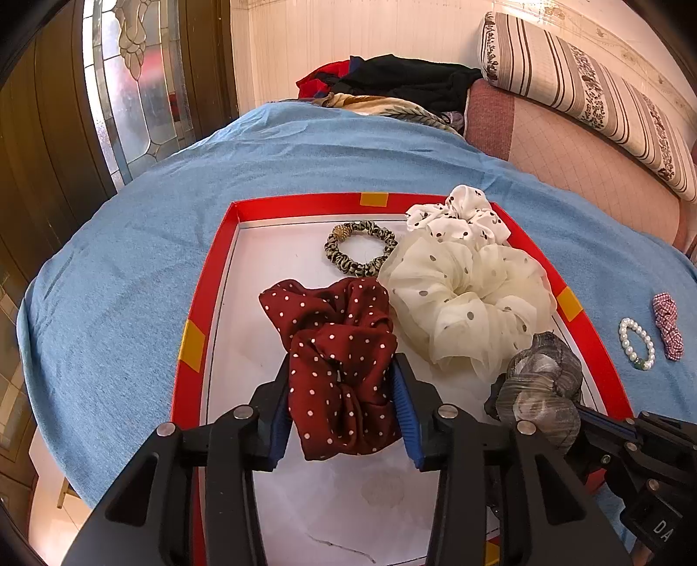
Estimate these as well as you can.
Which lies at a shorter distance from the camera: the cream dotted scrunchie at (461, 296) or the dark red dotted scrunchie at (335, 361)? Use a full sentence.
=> Comparing how far the cream dotted scrunchie at (461, 296) and the dark red dotted scrunchie at (335, 361) are from the camera, the nearer is the dark red dotted scrunchie.
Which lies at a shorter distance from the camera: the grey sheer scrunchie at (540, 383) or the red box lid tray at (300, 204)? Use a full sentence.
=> Comparing how far the grey sheer scrunchie at (540, 383) and the red box lid tray at (300, 204) are from the camera, the nearer is the grey sheer scrunchie.
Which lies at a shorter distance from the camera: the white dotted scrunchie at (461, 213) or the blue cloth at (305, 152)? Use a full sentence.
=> Comparing how far the white dotted scrunchie at (461, 213) and the blue cloth at (305, 152) are from the camera, the nearer is the white dotted scrunchie.
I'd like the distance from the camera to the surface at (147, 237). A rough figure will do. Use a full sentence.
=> From the viewpoint of this photo, the surface at (147, 237) is 22 cm away.
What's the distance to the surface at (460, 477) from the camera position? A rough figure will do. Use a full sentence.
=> The camera sees the surface at (460, 477) at a depth of 5 cm.
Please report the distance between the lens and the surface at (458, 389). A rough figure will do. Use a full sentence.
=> From where the picture was taken, the surface at (458, 389) is about 13 cm away.
